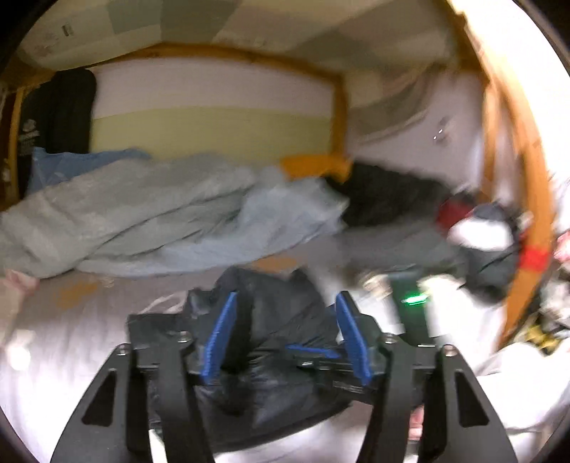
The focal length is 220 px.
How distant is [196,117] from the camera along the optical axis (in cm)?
89.3

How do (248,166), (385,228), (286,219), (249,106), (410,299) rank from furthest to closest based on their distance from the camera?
(249,106)
(248,166)
(286,219)
(385,228)
(410,299)

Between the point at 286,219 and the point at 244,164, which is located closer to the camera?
the point at 286,219

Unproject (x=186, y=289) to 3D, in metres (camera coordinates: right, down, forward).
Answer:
(-0.238, 0.125, 0.487)

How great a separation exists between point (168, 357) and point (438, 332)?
493 millimetres

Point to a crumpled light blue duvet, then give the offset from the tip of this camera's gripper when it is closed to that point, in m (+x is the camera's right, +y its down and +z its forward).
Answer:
(160, 221), offset (-0.377, -0.085, 0.467)

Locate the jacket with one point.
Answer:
[274,313]

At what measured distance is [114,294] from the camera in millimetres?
410

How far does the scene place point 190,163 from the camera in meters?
0.806

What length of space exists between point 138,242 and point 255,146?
2.653ft

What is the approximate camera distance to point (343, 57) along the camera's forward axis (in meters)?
0.771

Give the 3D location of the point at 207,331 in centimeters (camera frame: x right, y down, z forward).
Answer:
(-3.2, 4.0, 8.2)

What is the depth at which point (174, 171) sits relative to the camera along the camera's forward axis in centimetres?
72.9

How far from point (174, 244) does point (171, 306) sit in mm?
223

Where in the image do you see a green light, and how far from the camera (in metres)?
(413,303), 0.129 metres

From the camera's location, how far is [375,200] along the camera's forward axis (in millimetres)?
757

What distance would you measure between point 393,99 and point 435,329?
1.087 meters

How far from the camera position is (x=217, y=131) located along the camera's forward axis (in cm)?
97.4

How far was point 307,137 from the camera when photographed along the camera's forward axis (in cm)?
126.0

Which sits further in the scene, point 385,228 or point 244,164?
point 244,164
